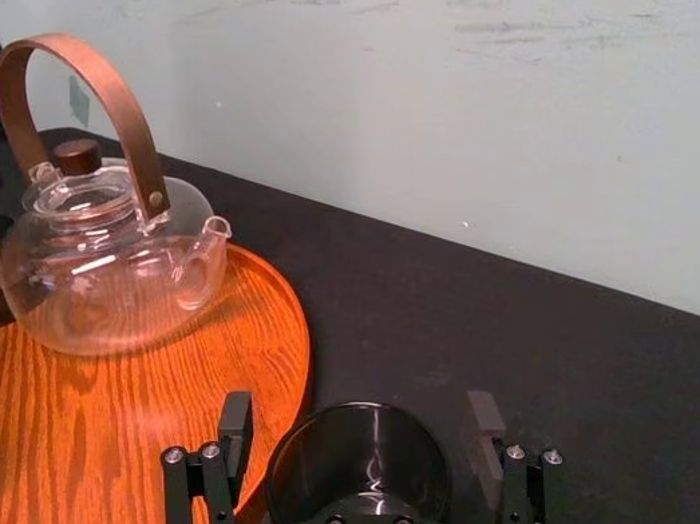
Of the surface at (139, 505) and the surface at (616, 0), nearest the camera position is the surface at (139, 505).
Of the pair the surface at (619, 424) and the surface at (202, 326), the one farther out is the surface at (202, 326).
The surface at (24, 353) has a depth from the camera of 35.0cm.
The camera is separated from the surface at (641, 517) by 22.8cm.
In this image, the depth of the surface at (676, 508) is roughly 23.0cm.
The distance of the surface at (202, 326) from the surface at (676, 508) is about 28.1cm.
